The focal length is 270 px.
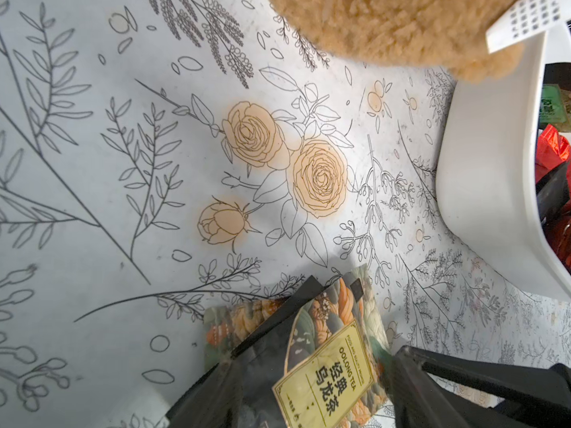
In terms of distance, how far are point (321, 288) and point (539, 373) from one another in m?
0.12

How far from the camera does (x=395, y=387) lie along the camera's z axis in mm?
85

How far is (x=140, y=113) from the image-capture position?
0.10 metres

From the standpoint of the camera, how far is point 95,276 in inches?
3.68

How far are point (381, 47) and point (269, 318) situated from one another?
0.12 metres

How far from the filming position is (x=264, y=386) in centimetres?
10.9

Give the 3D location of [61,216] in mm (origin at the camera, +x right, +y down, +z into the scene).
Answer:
(-69, 1, 90)

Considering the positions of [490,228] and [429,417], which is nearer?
[429,417]

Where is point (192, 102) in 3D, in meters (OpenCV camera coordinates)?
(-0.036, -0.041, 0.110)

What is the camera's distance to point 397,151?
0.577 feet

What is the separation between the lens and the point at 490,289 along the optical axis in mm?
248

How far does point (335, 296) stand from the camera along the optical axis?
0.426 feet

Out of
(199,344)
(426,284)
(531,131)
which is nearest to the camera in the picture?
(199,344)

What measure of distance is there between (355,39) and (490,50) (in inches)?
2.18

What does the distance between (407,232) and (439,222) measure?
43mm

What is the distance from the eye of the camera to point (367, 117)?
161 mm

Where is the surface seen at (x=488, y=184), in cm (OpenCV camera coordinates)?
(12.6, -1.7, 15.5)

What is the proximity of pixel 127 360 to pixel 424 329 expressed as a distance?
0.602 ft

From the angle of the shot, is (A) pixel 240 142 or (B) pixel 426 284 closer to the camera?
(A) pixel 240 142

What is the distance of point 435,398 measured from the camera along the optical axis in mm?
67

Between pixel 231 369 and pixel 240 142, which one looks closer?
pixel 231 369

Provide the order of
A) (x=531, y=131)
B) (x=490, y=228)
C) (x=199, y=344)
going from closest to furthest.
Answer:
1. (x=199, y=344)
2. (x=531, y=131)
3. (x=490, y=228)
